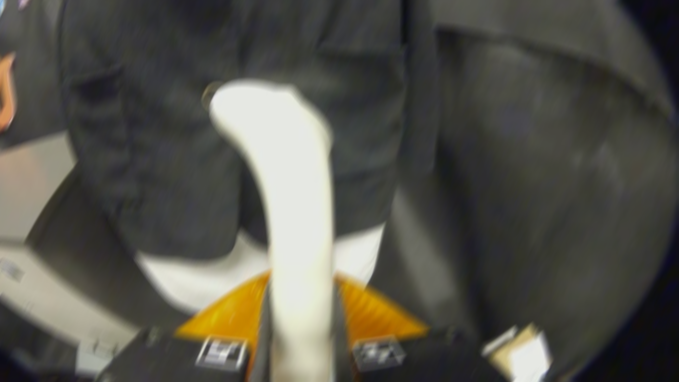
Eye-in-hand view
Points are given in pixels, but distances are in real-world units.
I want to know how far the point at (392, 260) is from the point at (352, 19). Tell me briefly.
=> I get 0.923 m.
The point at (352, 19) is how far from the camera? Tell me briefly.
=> Roughly 0.176 m.
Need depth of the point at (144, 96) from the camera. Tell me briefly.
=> 0.142 m.
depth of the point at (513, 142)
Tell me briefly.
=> About 0.400 m.
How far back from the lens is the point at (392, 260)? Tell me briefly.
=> Somewhere near 0.942 m.
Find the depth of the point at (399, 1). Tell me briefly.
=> Somewhere near 0.180 m.
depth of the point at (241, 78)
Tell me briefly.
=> Close to 0.178 m.
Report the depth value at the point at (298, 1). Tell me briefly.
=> Somewhere near 0.153 m.
